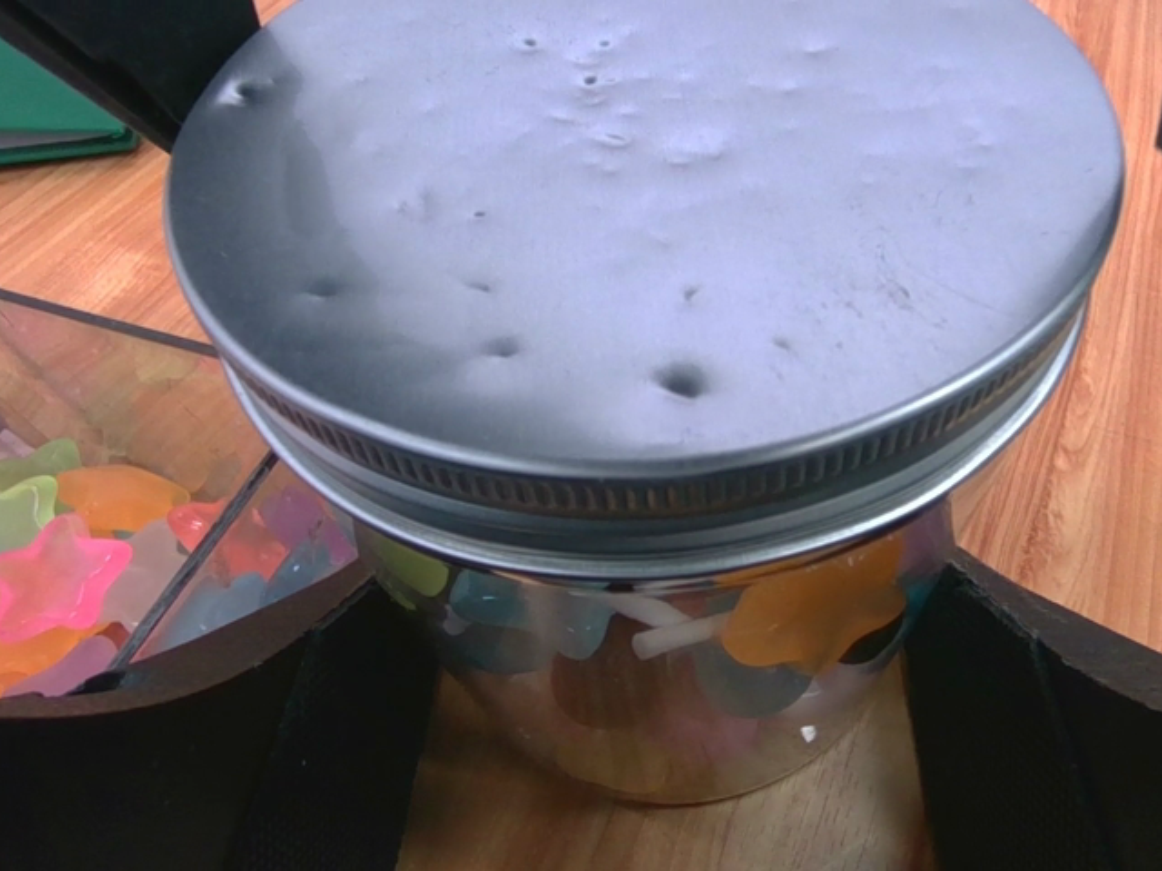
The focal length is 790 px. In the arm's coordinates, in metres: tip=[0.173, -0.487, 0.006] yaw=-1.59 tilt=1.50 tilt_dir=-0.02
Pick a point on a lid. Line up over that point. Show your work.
Lid: pixel (636, 262)
Spot straight below the gripper: (673, 539)
Offset right in the image ~ 0.003 m
Offset up in the image ~ -0.028 m, after correcting for the viewing angle (in raw pixels, the point is above the landing spot)
Image right, in the arm's axes = (cos(yaw), sin(yaw)) = (cos(-1.59), sin(-1.59)) = (-0.019, -1.000)
Image up, in the arm's axes = (-sin(yaw), cos(yaw)) = (1.000, -0.019)
Move = offset right * image right + offset up * image up = 0.003 * (-0.019, -1.000) + (-0.028) * (1.000, -0.019) = (-0.028, -0.002) m
Target = tip + move = (0.173, -0.487) + (-0.028, -0.002) = (0.145, -0.489) m
Length of the move = sqrt((-0.028)**2 + (-0.002)**2) = 0.028 m
Lined up before the move (within 0.02 m)? 0.028 >= 0.02, so no
